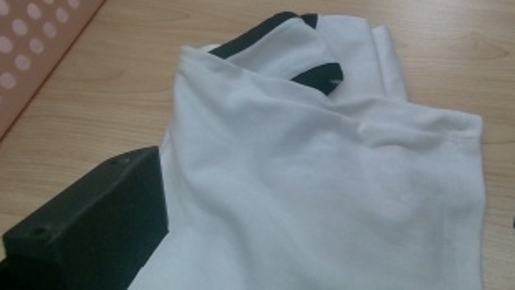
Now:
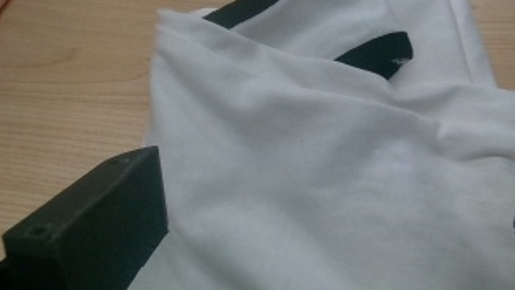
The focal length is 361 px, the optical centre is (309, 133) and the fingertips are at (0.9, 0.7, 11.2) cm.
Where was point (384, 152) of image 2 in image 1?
[318, 138]
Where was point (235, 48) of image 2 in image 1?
[228, 71]
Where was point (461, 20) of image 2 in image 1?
[384, 55]
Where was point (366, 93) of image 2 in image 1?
[308, 101]
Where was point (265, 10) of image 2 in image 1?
[248, 48]
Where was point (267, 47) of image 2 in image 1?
[248, 70]
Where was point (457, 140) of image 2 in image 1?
[371, 133]
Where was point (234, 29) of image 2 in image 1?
[227, 59]
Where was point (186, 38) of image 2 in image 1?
[197, 64]
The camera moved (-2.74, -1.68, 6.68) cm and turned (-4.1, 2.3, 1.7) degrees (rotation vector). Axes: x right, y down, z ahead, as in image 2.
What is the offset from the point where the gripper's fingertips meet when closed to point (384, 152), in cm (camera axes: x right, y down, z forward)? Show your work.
Match in image 1: (318, 138)
Lens distortion: small
Corrected for the turn = (318, 138) rotated by (4.1, -2.3, -1.7) degrees = (303, 112)
Disparity in x = 303 - 384 = -81 px
Pixels from centre = 303 - 309 = -6 px
Depth = (focal length * move right - pixels from centre * move ahead) / disparity = (361 * (-2.74) - (-6) * 6.68) / (-81) = (-989.14 - (-40.08)) / (-81) = -949.06 / (-81) = 11.7 cm
Right of the camera = (x - centre x) * depth / focal length = (384 - 309) * 11.7 / 361 = 2.4 cm
Down from the camera = (y - centre y) * depth / focal length = (152 - 133) * 11.7 / 361 = 0.6 cm
Offset = (right, down, depth) - fingertips = (2.4, 0.6, 11.7) - (0.9, 0.7, 11.2) = (1.5, -0.1, 0.5) cm
Between the fingers? yes
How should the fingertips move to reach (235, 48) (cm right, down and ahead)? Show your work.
Match in image 1: (228, 71)
Lens distortion: small
Corrected for the turn = (228, 71) rotated by (4.1, -2.3, -1.7) degrees = (209, 46)
Disparity in x = 209 - 235 = -26 px
Pixels from centre = 209 - 309 = -100 px
Depth = (focal length * move right - pixels from centre * move ahead) / disparity = (361 * (-2.74) - (-100) * 6.68) / (-26) = (-989.14 - (-668)) / (-26) = -321.14 / (-26) = 12.4 cm
Right of the camera = (x - centre x) * depth / focal length = (235 - 309) * 12.4 / 361 = -2.5 cm
Down from the camera = (y - centre y) * depth / focal length = (48 - 133) * 12.4 / 361 = -2.9 cm
Offset = (right, down, depth) - fingertips = (-2.5, -2.9, 12.4) - (0.9, 0.7, 11.2) = (-3.4, -3.6, 1.2) cm
Between the fingers? no
